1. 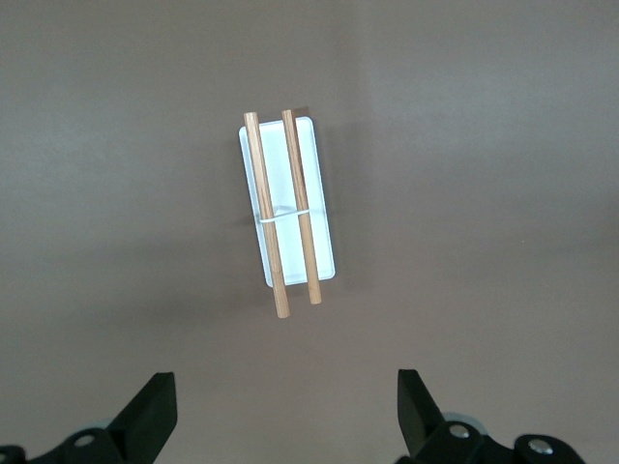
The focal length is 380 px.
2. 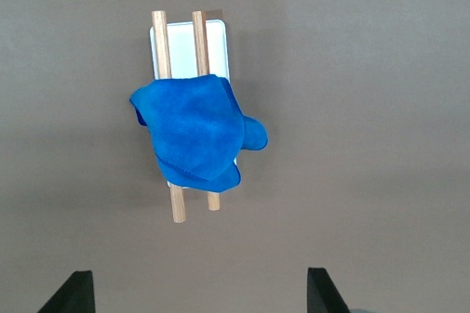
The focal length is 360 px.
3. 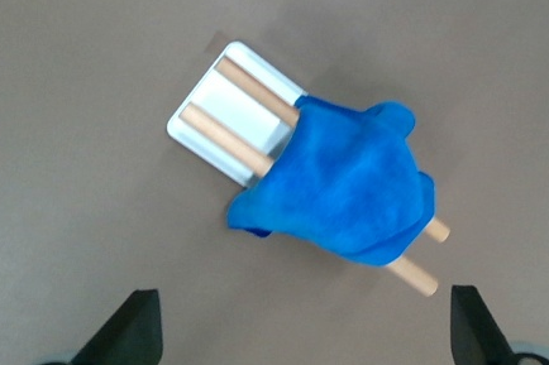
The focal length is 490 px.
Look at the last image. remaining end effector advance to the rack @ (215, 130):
17cm
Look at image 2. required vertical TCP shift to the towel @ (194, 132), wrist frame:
5cm up
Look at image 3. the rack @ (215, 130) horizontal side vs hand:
Left
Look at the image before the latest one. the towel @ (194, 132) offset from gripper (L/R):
2cm left
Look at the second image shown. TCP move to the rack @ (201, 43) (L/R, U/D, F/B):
2cm left, 15cm up, 26cm forward
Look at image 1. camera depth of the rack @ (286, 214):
46cm
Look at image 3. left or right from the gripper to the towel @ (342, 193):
Right
